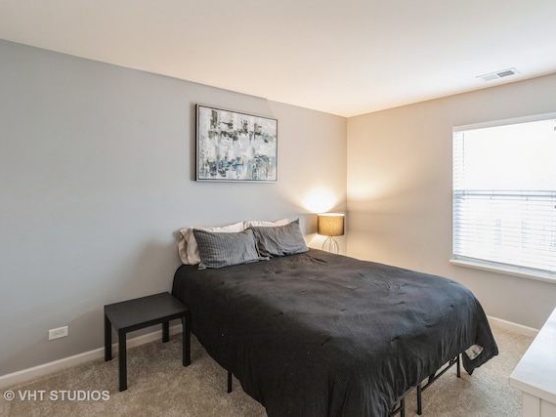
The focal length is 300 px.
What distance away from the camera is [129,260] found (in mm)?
2736

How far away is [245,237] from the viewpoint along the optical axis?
9.93 feet

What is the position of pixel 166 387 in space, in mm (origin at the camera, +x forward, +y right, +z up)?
(2177, -796, -1280)

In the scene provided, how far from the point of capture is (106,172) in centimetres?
259

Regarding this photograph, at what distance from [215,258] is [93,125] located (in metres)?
1.51

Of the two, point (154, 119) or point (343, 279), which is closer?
point (343, 279)

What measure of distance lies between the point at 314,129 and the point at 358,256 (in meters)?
1.95

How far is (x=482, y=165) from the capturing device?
3.19 metres

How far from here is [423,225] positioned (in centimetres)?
368

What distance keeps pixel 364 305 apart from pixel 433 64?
83.8 inches

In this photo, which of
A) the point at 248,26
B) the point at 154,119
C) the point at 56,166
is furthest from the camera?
the point at 154,119

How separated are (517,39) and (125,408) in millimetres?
3676

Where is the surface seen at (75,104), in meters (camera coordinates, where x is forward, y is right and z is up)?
(2.45, -1.62, 0.83)

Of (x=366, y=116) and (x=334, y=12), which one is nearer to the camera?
(x=334, y=12)

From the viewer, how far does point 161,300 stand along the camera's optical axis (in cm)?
265

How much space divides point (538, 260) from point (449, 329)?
1.75 metres

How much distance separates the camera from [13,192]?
2.23 m

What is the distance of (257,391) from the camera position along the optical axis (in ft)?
5.50

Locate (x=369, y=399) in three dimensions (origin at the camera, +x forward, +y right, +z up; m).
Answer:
(1.32, 0.40, -0.84)

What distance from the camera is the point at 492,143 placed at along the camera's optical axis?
3.10m

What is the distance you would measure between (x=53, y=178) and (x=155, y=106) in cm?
104

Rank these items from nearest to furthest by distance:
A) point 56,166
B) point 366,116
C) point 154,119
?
point 56,166
point 154,119
point 366,116

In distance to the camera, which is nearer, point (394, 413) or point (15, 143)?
point (394, 413)
